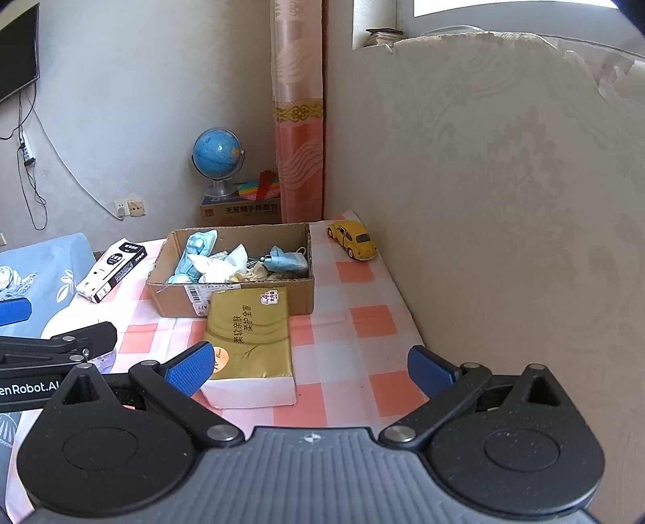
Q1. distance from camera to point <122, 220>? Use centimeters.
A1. Roughly 132.1 centimeters from the viewpoint.

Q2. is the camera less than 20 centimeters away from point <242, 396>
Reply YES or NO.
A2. NO.

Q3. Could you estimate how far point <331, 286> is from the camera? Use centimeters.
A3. The camera is 45.7 centimeters from point <331, 286>.

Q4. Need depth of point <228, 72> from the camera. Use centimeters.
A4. About 101.5 centimeters from the camera.

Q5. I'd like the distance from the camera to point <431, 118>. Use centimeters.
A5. Somewhere near 29.5 centimeters.

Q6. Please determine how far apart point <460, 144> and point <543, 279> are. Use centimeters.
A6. I'd say 15.8 centimeters.

